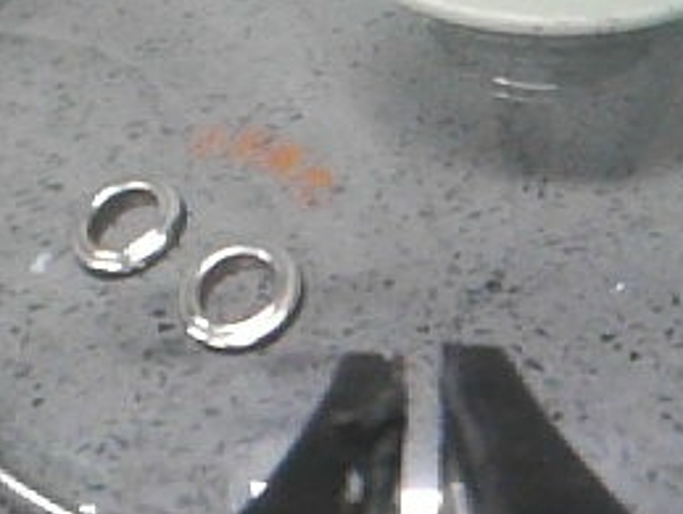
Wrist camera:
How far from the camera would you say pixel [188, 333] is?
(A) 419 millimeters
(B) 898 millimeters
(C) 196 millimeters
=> C
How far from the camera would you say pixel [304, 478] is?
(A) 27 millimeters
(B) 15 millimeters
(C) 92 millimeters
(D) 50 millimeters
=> C
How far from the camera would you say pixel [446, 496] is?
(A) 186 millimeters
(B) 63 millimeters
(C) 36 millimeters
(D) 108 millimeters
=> D
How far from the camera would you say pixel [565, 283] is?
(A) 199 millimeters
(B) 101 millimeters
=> A
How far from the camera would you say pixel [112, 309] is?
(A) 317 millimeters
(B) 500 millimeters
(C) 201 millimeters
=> C
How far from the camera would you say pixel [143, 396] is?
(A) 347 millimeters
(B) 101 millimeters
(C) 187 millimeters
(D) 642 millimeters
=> C
